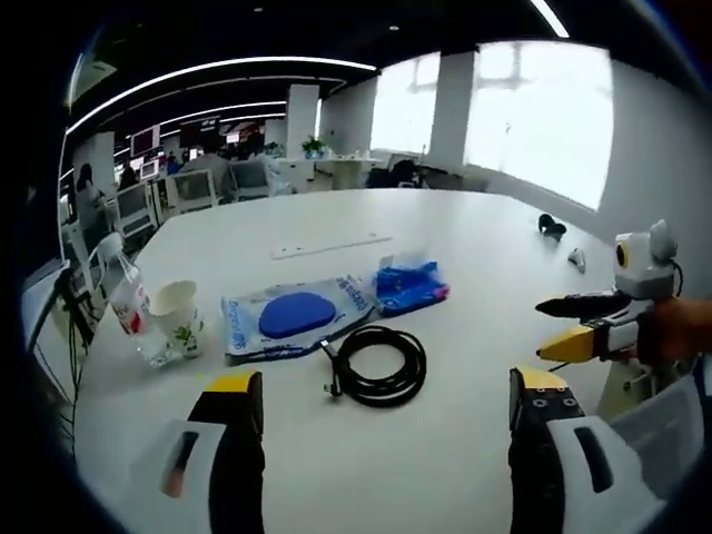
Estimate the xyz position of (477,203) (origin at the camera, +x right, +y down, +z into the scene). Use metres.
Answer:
(0.546, -0.389, 1.161)

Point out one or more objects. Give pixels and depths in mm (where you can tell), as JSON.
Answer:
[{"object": "coiled black cable", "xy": [378, 365]}, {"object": "paper cup", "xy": [178, 319], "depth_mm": 194}, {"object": "blue packet", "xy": [409, 285], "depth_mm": 395}, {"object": "white table", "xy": [467, 245], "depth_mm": 616}, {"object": "long white strip", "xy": [333, 244], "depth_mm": 544}, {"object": "water bottle", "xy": [128, 303]}]

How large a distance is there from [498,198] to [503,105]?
1.616 m

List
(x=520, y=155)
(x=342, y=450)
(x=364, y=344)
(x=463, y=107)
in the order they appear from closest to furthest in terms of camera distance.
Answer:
(x=342, y=450)
(x=364, y=344)
(x=520, y=155)
(x=463, y=107)

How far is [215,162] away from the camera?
1642 millimetres

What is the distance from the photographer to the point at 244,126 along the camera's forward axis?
4368mm

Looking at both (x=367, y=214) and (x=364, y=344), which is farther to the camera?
(x=367, y=214)

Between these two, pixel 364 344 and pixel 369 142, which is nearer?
pixel 364 344

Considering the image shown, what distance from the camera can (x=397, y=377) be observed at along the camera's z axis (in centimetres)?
24.4

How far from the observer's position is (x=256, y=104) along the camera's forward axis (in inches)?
162.52

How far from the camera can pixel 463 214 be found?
90.4 cm

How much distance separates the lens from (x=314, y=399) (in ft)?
0.717

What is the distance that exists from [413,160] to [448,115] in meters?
0.881

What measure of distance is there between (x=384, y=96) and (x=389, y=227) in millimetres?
4314

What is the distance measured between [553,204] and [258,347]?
2571mm

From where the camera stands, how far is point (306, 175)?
288.9 cm

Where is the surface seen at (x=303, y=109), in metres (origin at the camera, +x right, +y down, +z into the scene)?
(-1.732, -3.847, 4.322)

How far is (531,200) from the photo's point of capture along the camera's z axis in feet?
6.583
